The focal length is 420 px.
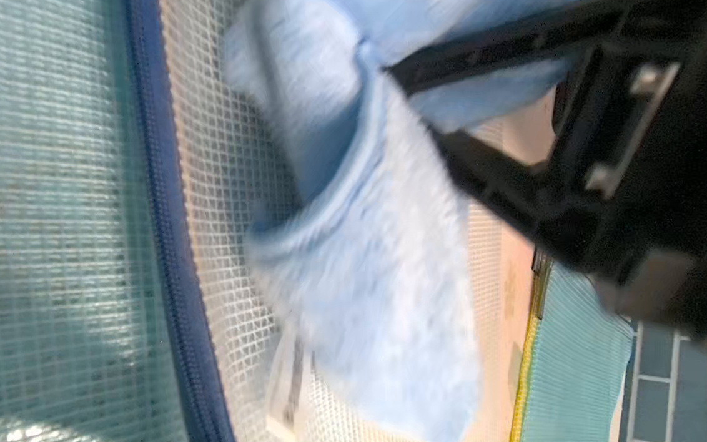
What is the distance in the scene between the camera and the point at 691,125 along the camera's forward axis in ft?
0.332

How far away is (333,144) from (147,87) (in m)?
0.044

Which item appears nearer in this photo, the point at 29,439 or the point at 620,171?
the point at 29,439

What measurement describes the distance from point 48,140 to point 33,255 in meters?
0.022

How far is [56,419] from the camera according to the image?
2.80 inches

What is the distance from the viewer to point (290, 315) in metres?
0.101

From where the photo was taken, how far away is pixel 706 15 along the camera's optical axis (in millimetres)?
100

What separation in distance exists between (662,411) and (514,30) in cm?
78.3

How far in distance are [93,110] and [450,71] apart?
0.089 meters

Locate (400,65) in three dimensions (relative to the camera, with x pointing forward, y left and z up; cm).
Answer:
(12.4, -1.0, 3.8)

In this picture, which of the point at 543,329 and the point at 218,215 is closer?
the point at 218,215

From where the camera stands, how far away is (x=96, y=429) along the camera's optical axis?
7.8cm

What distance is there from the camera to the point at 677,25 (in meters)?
0.103

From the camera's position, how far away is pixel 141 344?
8.8cm

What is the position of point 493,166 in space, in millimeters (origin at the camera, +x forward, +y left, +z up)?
(129, -35, 12)

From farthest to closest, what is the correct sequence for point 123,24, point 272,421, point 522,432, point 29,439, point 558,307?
1. point 558,307
2. point 522,432
3. point 272,421
4. point 123,24
5. point 29,439

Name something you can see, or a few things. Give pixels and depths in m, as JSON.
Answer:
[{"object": "cloth", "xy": [366, 284], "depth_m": 0.100}]

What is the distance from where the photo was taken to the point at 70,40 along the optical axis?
0.079 meters
